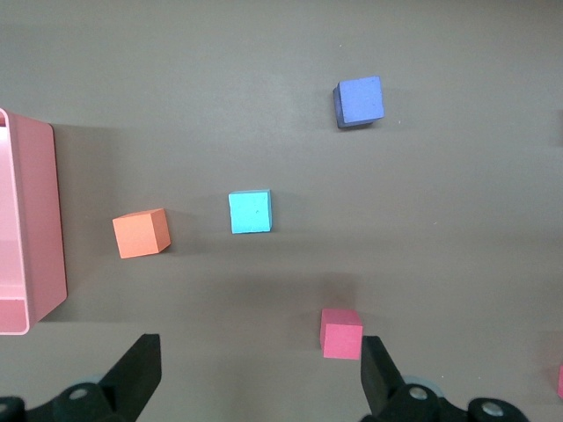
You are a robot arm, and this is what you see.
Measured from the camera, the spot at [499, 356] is 0.61 metres away.
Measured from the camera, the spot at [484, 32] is 0.53 metres away.
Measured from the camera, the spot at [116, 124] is 0.55 metres away.
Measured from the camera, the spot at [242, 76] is 0.54 metres away.
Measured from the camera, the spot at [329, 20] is 0.52 metres away.
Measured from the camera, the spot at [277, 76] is 0.54 metres away.
